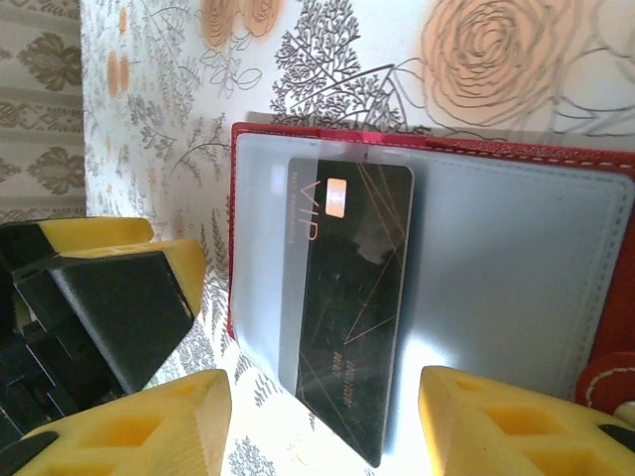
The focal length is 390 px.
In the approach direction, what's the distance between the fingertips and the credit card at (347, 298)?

approximately 1.3 inches

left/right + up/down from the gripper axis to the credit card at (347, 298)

0.3 inches right, 0.1 inches up

